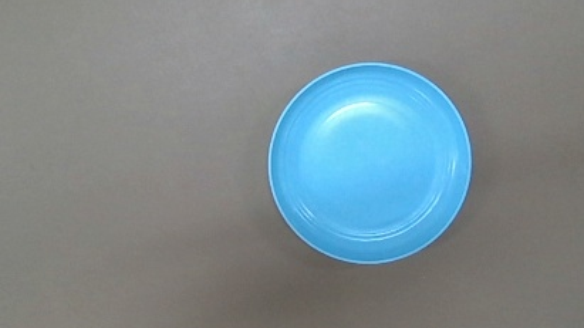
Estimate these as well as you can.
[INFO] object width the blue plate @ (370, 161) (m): 0.196
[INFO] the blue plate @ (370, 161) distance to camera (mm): 551
